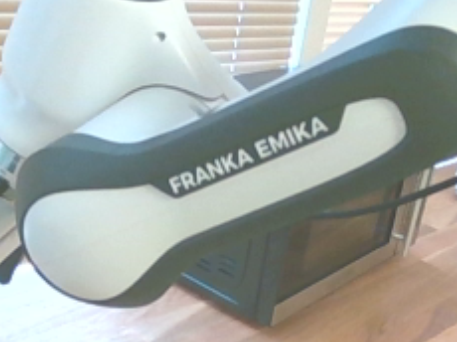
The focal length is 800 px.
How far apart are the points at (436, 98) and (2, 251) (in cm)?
36.6
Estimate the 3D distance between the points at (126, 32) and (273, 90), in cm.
12.6
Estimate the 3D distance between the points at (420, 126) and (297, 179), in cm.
6.0
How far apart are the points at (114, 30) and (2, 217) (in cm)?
16.1
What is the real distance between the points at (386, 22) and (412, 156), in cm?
5.7
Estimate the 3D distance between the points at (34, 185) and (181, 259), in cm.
8.4
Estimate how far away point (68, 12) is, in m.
0.436
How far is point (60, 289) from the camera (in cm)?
42.2
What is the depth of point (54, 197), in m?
0.395
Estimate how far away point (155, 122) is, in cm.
43.3
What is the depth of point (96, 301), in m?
0.419
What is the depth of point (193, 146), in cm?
36.5
